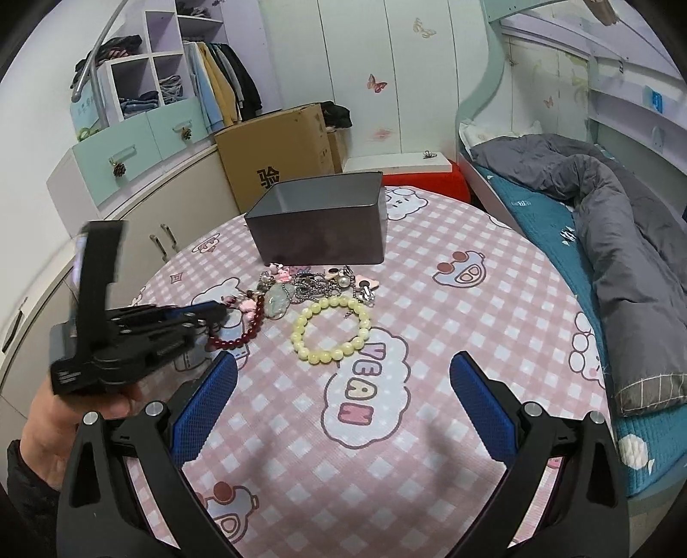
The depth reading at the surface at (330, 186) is 12.0 inches.
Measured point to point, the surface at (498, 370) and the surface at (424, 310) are 3.2 inches apart.
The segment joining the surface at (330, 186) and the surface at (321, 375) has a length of 8.5 inches.
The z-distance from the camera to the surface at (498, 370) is 6.4 inches.
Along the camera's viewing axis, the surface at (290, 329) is 9.0 inches out.
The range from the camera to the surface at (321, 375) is 7.5 inches.
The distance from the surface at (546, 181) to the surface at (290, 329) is 47.3 inches.
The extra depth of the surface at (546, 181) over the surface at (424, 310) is 24.2 inches.
